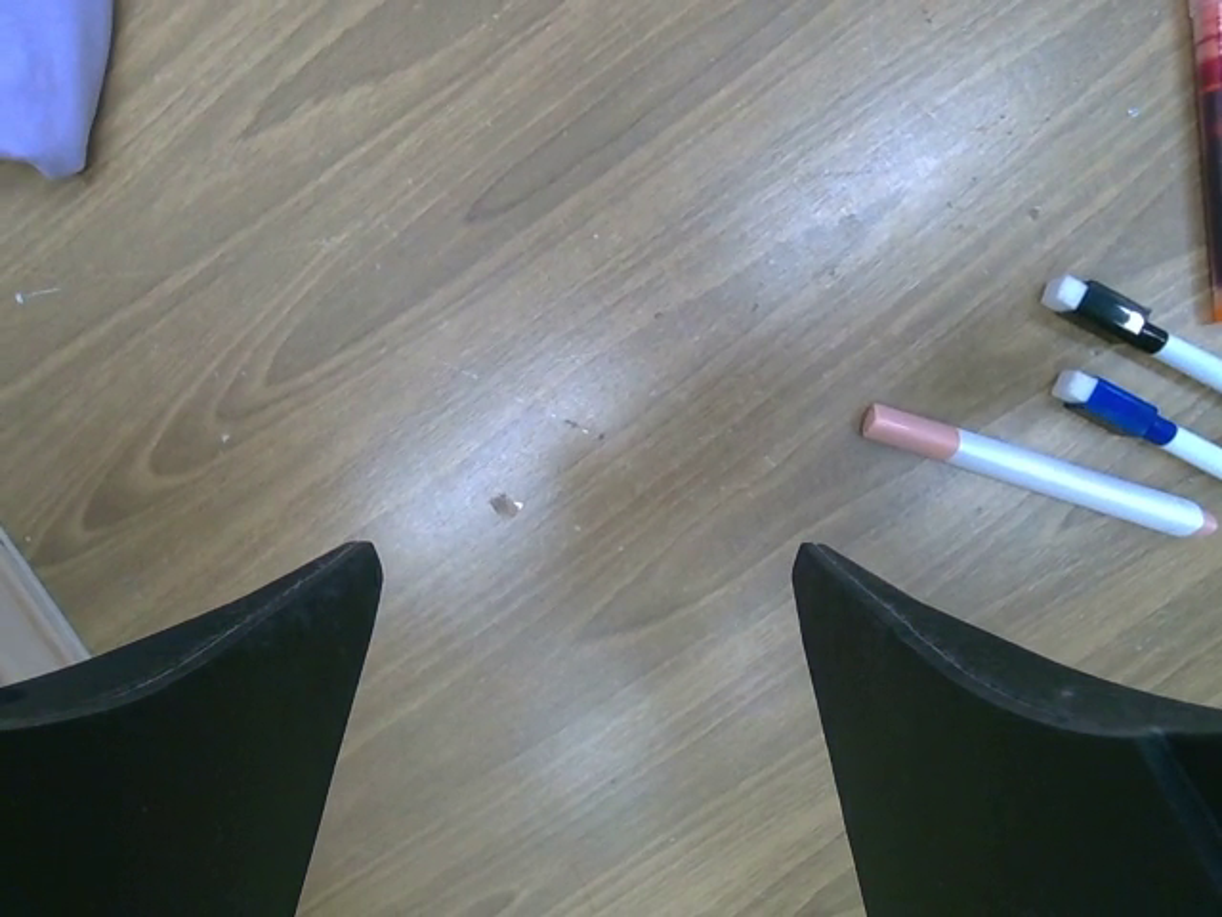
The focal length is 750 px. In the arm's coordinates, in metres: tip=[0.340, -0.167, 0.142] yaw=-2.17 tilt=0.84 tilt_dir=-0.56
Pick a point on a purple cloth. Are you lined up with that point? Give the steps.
Purple cloth: at (52, 39)
Going straight down, the gripper lands at: (617, 508)
Gap right in the picture ≈ -0.187 m
Gap up in the picture ≈ 0.160 m
Picture right, in the arm's axes = (cos(yaw), sin(yaw)) = (cos(-2.17), sin(-2.17)) = (-0.564, -0.826)
Picture up, in the arm's axes = (-sin(yaw), cos(yaw)) = (0.826, -0.564)
Move = gap right · picture right + gap up · picture up = -0.187 · (-0.564, -0.826) + 0.160 · (0.826, -0.564) = (0.238, 0.064) m
Goal = tip + move = (0.340, -0.167) + (0.238, 0.064) = (0.578, -0.103) m
Distance to move = √(0.238² + 0.064²) = 0.246 m
Lined up (within 0.02 m)? 0.246 ≥ 0.02, so no
